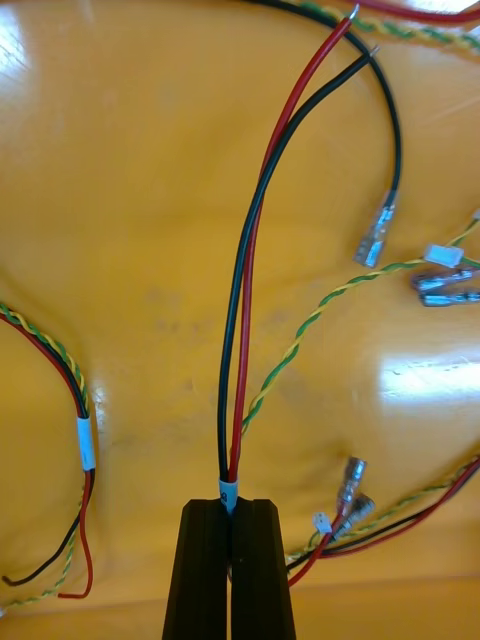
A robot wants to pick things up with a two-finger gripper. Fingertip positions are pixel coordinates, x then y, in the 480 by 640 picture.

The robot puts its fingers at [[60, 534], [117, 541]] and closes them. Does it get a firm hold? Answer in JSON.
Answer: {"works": true}

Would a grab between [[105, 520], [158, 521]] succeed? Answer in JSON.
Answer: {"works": false, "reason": "misses"}

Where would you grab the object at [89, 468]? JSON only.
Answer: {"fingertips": [[53, 507], [120, 511]]}

